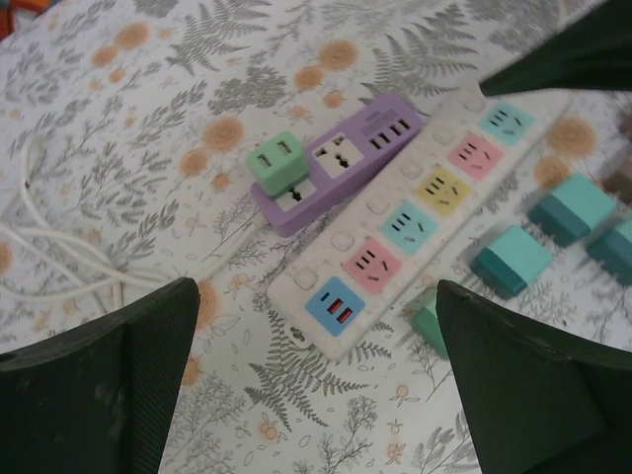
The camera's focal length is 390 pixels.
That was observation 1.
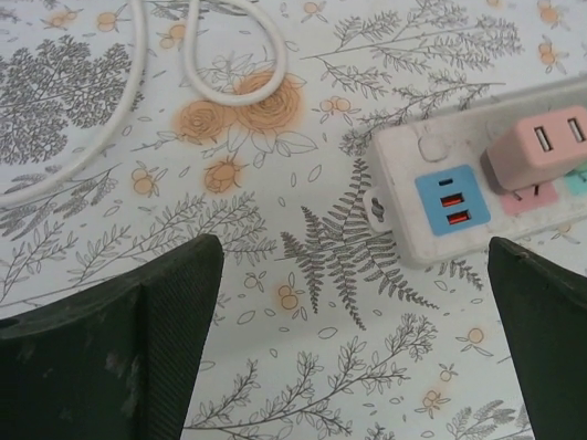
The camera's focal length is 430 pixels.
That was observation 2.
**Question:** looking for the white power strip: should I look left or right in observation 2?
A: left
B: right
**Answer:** B

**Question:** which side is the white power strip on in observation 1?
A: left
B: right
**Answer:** B

